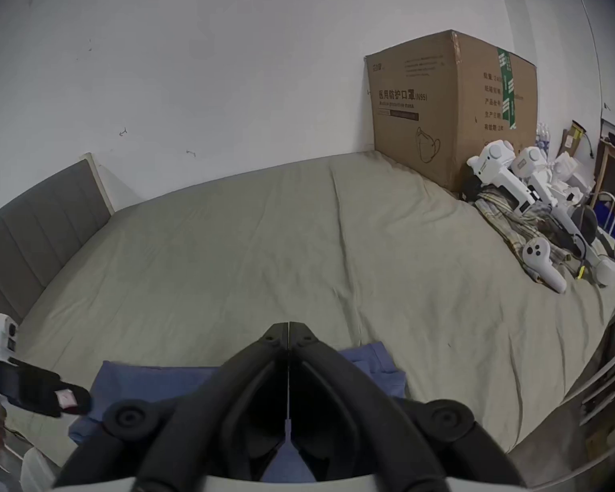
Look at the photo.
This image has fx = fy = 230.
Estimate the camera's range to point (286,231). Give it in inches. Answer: That's 21.1 inches.
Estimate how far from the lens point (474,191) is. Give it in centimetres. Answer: About 53.5 centimetres from the camera.
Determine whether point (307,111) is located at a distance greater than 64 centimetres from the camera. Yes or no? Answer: yes
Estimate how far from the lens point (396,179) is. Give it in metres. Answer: Point (396,179) sits about 0.722 metres away.
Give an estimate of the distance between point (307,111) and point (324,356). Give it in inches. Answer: They're about 43.0 inches apart.
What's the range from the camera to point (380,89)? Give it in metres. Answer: About 0.845 metres.
